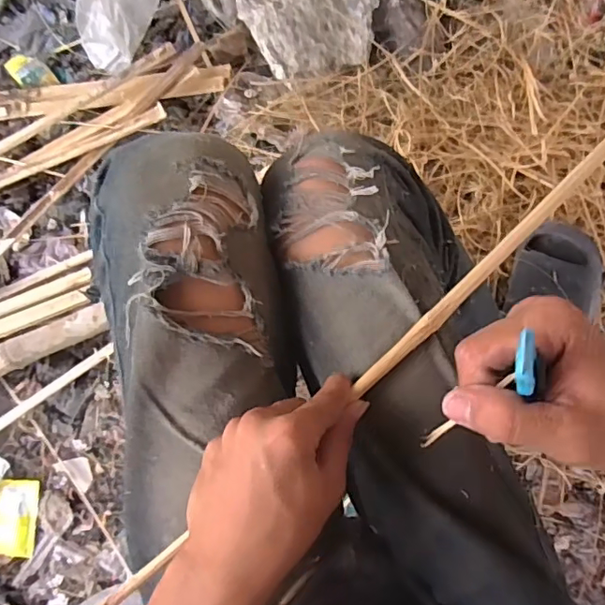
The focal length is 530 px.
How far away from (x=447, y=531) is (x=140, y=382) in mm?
226

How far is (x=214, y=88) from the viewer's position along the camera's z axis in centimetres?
90.3

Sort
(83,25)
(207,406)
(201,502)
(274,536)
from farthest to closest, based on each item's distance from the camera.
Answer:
1. (83,25)
2. (207,406)
3. (201,502)
4. (274,536)

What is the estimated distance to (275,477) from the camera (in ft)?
0.976

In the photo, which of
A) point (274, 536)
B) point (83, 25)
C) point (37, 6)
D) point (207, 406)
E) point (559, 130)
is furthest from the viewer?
point (37, 6)

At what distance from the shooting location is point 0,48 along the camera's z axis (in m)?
0.960

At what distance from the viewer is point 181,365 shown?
0.357 m

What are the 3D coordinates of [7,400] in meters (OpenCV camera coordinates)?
(-0.434, 0.146, 0.842)

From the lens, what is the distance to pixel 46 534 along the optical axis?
782 millimetres

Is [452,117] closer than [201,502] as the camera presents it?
No

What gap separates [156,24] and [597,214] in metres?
0.791

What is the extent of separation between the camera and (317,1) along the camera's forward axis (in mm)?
818

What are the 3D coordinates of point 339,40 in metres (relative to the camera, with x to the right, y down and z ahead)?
(0.063, -0.423, 0.846)

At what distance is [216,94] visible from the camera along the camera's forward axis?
90.7cm

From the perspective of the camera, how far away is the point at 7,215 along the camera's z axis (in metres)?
0.878

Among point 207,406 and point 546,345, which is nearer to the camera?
point 546,345

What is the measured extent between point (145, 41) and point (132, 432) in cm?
79.2

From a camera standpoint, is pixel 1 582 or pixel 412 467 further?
pixel 1 582

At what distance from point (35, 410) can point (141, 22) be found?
63.0 centimetres

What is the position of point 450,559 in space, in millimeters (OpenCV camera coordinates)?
(103, 177, 357)

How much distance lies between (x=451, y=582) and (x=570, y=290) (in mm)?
460

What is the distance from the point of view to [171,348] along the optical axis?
13.85 inches

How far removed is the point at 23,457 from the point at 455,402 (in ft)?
2.509
